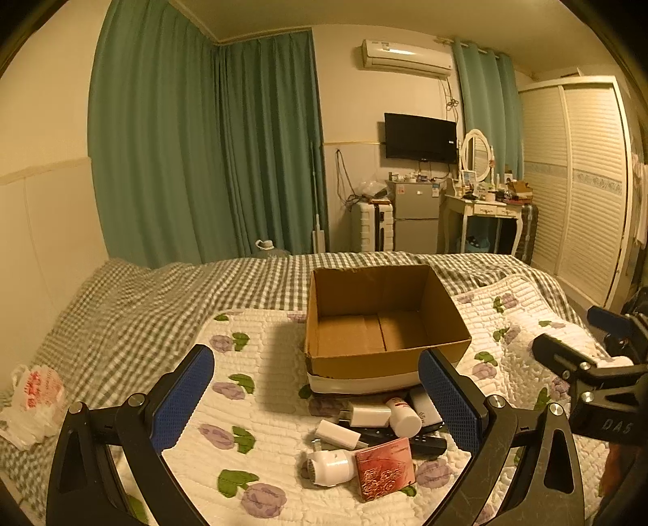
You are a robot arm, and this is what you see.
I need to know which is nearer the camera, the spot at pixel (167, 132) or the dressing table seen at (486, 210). The spot at pixel (167, 132).
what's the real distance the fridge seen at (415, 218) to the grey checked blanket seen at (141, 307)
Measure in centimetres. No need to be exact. About 192 centimetres.
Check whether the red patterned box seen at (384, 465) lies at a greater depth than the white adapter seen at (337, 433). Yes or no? No.
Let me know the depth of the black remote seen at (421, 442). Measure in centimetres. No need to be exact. About 23 centimetres.
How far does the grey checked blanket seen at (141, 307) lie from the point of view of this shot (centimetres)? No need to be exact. About 46 centimetres.
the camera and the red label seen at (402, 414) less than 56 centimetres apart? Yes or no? Yes.
